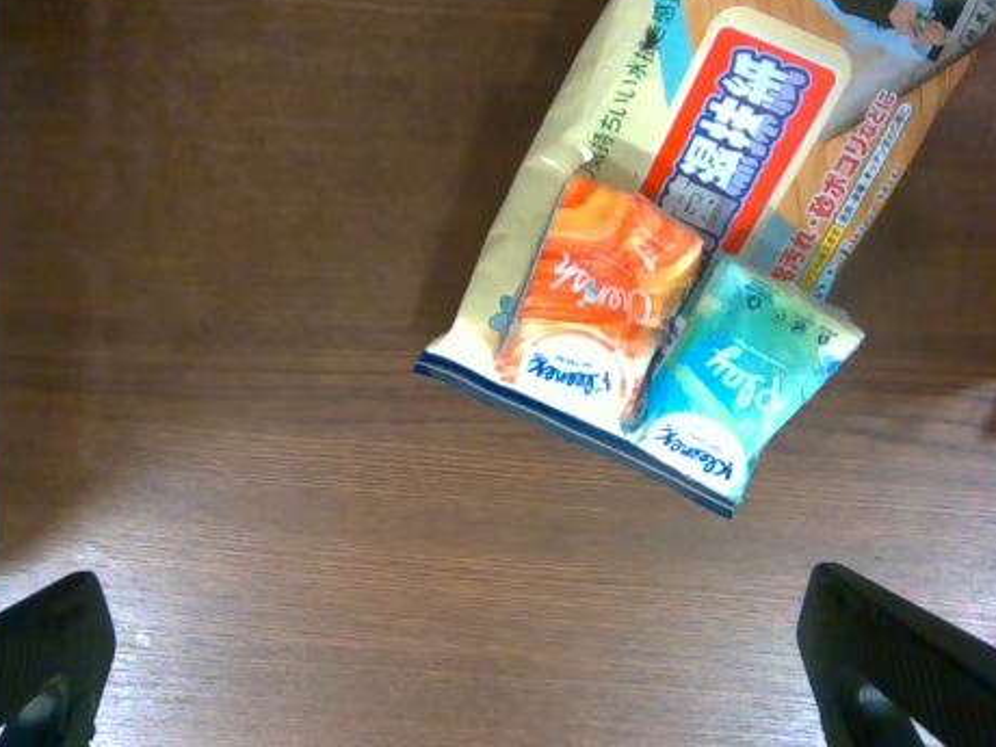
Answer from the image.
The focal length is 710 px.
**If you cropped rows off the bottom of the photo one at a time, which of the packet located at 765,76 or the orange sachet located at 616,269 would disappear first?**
The orange sachet

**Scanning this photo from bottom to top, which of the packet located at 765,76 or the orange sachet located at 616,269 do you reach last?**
The packet

